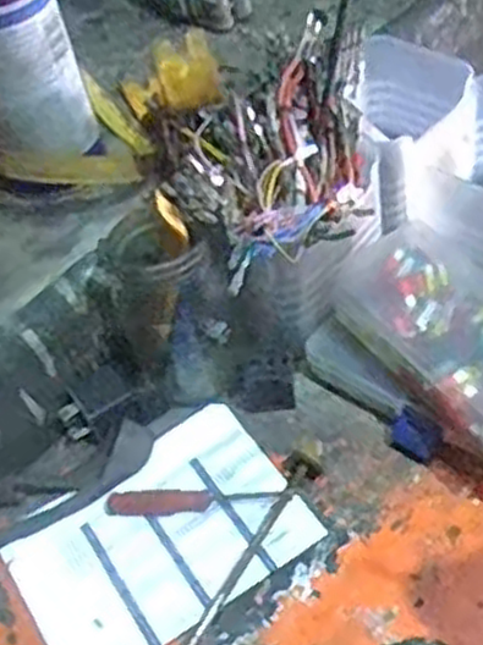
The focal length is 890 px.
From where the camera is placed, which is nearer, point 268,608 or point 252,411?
point 268,608

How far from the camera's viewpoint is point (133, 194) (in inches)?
20.88

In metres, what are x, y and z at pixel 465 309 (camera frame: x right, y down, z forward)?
(0.124, -0.007, 0.480)

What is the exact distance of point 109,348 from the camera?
1.706 ft

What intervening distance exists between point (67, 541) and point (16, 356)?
0.332ft

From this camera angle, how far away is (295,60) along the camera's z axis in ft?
1.643

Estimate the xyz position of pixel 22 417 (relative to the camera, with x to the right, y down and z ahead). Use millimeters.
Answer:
(-117, 52, 498)

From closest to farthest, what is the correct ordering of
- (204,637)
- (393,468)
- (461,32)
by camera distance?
(204,637) → (393,468) → (461,32)

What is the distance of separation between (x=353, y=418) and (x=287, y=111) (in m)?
0.176

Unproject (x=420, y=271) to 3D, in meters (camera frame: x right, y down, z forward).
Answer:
(0.104, -0.029, 0.505)

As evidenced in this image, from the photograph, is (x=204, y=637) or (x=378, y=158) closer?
(x=204, y=637)

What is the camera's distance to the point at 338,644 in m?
0.410

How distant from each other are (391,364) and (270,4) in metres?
0.352

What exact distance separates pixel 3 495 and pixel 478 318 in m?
0.274

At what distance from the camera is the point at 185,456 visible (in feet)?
1.640

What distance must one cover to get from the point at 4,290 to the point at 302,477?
19.3 centimetres

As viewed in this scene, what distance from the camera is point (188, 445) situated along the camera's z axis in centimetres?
50.1

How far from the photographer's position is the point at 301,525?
0.452m

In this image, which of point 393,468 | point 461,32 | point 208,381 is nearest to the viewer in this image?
point 393,468

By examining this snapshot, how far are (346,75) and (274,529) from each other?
10.03 inches

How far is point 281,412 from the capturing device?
0.506 meters

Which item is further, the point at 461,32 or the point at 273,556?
the point at 461,32

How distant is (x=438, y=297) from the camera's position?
495 millimetres
